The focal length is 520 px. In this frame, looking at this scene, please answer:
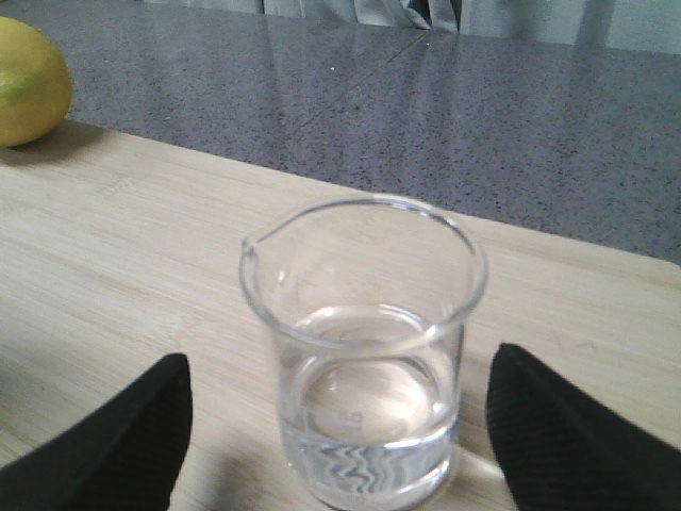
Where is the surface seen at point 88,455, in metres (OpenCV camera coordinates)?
(-0.036, 0.030, 0.074)

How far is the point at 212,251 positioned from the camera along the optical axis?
0.209m

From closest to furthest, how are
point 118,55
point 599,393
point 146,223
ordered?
point 599,393
point 146,223
point 118,55

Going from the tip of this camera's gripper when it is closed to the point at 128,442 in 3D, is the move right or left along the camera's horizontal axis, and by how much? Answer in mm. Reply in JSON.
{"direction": "left", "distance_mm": 35}

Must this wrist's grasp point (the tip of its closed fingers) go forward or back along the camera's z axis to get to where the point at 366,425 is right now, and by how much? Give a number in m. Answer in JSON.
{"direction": "forward", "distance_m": 0.022}

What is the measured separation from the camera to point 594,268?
0.187m

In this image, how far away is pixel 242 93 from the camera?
15.82 inches

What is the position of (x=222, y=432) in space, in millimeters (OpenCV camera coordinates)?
(-33, 51, 141)

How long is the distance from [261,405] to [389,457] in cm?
4.0

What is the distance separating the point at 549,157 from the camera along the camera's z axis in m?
0.299

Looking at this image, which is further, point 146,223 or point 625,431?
point 146,223

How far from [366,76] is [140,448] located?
14.87 inches

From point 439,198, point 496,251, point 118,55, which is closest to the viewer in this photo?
point 496,251

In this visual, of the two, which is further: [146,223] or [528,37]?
[528,37]

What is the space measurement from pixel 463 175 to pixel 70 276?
0.645 ft

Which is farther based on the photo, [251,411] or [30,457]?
[251,411]

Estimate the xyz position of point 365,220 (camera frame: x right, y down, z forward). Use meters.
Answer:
(0.009, -0.010, 0.219)

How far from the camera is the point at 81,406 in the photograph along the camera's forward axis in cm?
15.0

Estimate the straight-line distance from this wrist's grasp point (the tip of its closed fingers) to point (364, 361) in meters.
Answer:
0.037

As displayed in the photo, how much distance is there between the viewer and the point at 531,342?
16.1 cm

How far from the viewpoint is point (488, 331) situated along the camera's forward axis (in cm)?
16.5

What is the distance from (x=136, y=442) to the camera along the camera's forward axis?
0.088m

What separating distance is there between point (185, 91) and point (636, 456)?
1.324 feet

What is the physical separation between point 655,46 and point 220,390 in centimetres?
48.1

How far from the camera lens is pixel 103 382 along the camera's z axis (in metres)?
0.156

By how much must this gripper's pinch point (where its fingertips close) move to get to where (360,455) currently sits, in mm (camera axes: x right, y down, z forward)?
(3, 21, 14)

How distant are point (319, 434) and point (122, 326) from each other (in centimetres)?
8.1
